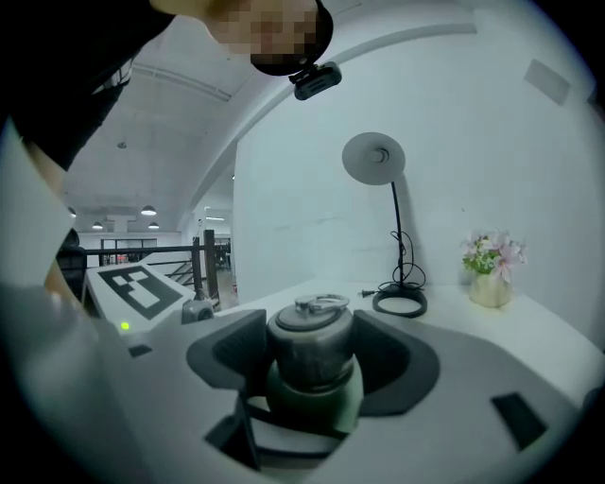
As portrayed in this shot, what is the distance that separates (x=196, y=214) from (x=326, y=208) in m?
4.968

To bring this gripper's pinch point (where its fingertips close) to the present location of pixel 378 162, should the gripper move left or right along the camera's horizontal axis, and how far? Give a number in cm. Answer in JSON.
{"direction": "right", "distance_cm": 19.6}

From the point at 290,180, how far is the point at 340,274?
611 millimetres

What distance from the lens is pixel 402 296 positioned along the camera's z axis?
35.2cm

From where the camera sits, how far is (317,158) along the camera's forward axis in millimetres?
701

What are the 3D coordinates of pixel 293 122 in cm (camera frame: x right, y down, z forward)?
(-8.6, -82.0, 82.9)

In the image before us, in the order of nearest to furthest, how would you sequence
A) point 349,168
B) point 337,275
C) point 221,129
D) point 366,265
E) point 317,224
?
point 349,168 < point 366,265 < point 337,275 < point 317,224 < point 221,129

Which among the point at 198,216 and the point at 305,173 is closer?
the point at 305,173

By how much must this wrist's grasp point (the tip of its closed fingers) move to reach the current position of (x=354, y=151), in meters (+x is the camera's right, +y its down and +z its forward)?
(0.114, -0.248, 0.171)

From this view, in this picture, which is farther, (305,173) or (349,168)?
(305,173)

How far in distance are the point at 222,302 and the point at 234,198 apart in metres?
1.845

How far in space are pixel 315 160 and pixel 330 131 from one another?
0.583ft

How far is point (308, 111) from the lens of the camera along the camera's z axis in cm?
74.6

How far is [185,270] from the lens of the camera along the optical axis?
217.3 centimetres

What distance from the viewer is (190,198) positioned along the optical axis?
3.028 metres

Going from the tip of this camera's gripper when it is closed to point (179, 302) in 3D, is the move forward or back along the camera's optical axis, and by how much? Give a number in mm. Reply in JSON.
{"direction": "back", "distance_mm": 25}

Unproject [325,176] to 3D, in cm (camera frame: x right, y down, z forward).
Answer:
(9.8, -31.4, 66.8)

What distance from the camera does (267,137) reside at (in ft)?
3.346

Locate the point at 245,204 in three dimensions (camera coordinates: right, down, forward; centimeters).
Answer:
(-53.3, -30.9, 118.0)

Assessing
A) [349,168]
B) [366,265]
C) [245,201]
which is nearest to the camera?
[349,168]

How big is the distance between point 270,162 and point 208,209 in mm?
4546

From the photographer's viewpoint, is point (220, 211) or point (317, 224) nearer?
point (317, 224)

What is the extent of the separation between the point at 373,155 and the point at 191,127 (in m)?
4.245

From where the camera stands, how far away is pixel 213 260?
6.859ft

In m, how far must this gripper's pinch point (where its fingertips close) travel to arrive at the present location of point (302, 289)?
0.442

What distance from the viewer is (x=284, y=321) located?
95 mm

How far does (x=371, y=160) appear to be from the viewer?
31.6 cm
